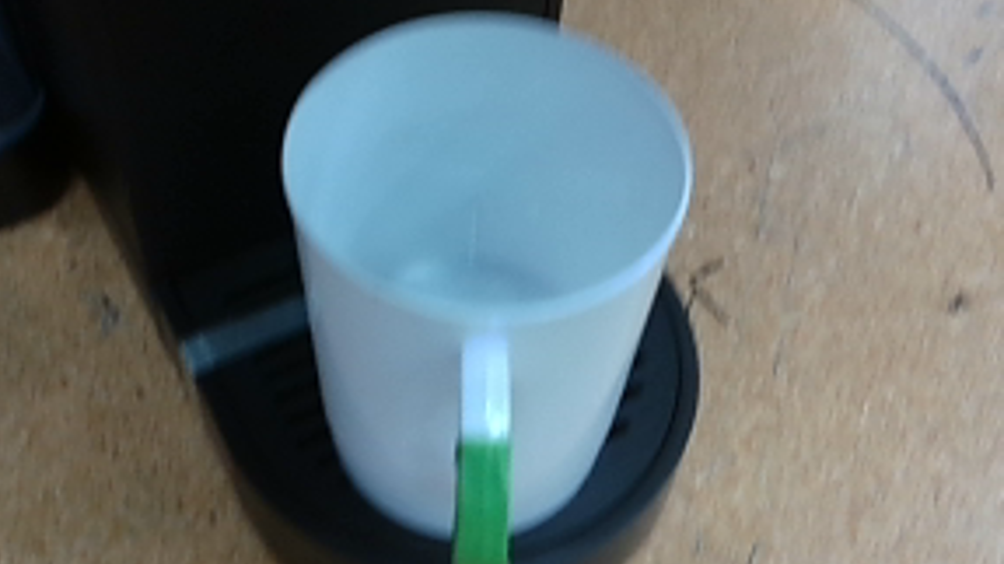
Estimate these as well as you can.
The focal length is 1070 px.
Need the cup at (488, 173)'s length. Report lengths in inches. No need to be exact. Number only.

4

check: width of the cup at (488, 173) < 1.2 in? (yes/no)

No

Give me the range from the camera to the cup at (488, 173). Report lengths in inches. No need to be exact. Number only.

9

